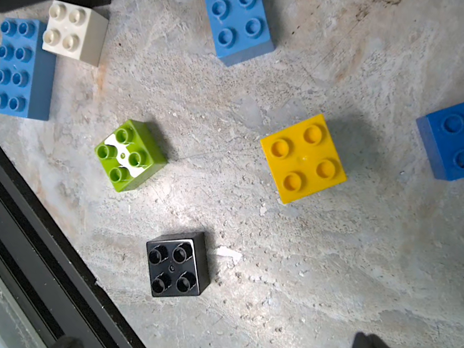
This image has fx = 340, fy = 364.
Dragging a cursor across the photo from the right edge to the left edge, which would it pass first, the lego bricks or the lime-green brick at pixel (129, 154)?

the lego bricks

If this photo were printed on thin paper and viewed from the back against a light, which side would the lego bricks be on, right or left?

left

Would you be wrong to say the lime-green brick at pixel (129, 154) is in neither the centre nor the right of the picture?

no

